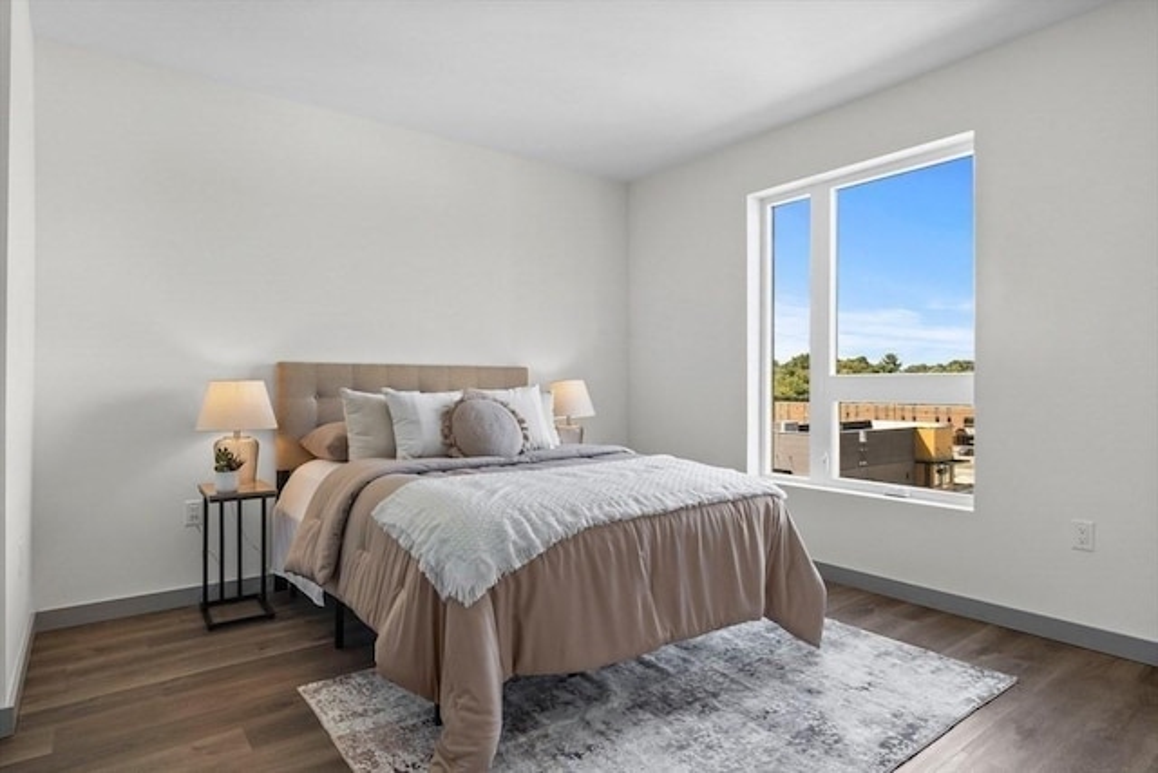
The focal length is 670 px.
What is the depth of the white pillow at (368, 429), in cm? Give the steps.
Edge pixels: (364, 391), (372, 459)
Physical size ≈ 33.5 cm
Size in the image = √((372 - 364)² + (459 - 391)²) = 68 px
Depth = focal length · physical size / size in the image = 670 · 33.5 / 68 = 330.1 cm
